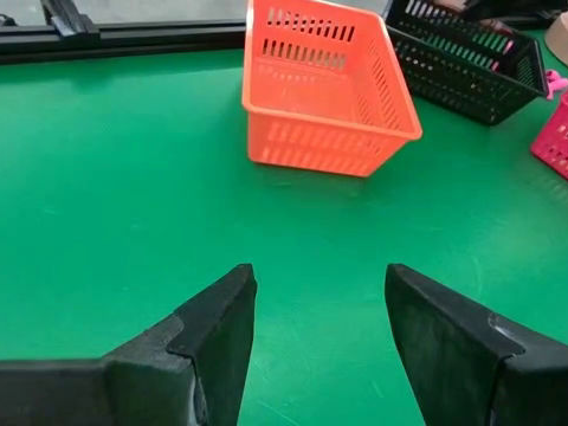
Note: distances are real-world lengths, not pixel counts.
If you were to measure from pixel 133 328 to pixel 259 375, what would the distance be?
2.65 inches

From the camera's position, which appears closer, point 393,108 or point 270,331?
point 270,331

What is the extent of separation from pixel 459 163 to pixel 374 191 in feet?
0.32

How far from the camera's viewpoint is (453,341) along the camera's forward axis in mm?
70

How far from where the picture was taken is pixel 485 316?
0.07 metres

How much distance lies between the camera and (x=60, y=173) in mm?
232

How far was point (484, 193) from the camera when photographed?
312 mm

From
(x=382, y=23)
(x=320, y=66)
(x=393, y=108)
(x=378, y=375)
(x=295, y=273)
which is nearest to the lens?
(x=378, y=375)

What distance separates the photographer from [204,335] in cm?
6.6

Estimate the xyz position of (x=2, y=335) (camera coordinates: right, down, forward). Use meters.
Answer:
(-0.129, 0.056, 0.175)

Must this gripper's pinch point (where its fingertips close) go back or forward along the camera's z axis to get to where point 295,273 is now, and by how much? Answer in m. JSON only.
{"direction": "forward", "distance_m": 0.120}

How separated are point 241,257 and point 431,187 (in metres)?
0.17

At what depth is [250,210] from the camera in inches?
9.80

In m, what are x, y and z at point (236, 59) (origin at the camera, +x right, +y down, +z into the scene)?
(-0.043, -0.136, 0.342)

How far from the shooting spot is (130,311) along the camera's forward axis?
194 millimetres

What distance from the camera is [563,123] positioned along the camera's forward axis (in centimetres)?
31.7

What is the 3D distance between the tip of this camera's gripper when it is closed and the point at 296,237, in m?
0.14

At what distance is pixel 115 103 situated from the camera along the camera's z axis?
10.89 inches

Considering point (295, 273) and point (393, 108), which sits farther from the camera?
point (393, 108)

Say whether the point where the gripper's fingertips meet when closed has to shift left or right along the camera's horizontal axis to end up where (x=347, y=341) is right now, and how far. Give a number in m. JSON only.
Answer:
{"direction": "right", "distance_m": 0.025}

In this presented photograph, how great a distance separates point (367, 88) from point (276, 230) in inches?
6.01

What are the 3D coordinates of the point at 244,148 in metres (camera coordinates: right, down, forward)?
(-0.029, -0.047, 0.280)

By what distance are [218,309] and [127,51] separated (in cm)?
29.8

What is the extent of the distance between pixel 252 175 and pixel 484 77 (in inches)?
8.57

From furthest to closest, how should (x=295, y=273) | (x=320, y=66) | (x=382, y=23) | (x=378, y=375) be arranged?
(x=320, y=66), (x=382, y=23), (x=295, y=273), (x=378, y=375)

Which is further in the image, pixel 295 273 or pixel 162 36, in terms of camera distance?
pixel 162 36

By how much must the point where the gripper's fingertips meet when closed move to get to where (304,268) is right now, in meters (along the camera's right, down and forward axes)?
(0.002, 0.013, 0.124)
